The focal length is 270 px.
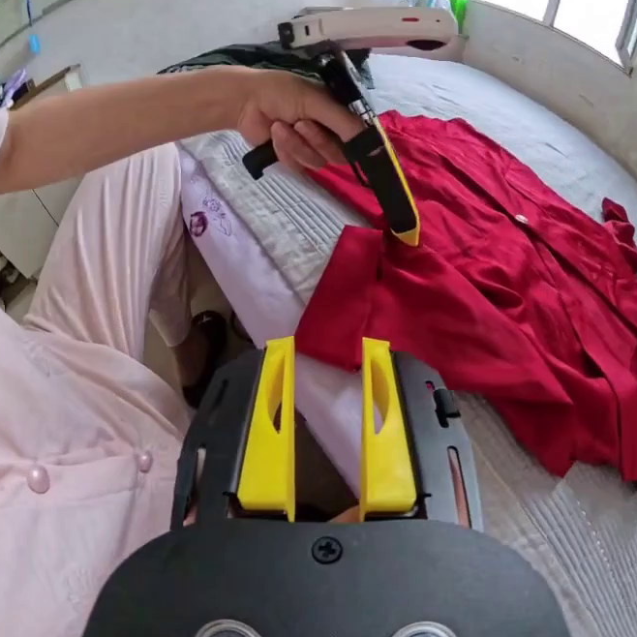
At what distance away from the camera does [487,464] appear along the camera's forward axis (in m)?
0.175

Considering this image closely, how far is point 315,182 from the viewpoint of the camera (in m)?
0.331

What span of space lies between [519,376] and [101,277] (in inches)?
17.53

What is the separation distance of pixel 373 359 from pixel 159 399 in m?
0.263

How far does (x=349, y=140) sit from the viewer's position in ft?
0.570

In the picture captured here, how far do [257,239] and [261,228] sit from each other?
0.047ft

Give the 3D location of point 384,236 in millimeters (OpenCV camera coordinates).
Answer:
(67, -84, 265)

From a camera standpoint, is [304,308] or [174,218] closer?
[304,308]

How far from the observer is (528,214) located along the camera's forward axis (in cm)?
32.5

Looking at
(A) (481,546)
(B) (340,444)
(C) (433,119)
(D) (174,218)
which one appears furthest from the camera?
(C) (433,119)

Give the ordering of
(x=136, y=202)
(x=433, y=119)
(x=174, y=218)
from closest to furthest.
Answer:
(x=136, y=202) < (x=174, y=218) < (x=433, y=119)

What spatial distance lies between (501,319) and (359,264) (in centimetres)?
13.9

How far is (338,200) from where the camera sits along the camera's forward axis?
31.3 centimetres

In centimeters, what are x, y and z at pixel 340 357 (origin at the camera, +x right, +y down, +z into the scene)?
(1.7, 3.1, 21.6)

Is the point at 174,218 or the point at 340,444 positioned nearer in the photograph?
the point at 340,444

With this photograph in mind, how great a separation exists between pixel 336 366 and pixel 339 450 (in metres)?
0.068

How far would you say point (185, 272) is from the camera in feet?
1.473

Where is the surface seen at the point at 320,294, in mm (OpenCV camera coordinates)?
(2, -21, 243)

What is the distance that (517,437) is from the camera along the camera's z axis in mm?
181

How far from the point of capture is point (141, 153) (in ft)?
0.949

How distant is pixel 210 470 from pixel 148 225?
1.176 ft

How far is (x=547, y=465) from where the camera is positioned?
0.163 meters

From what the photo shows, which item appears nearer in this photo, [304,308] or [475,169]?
[304,308]
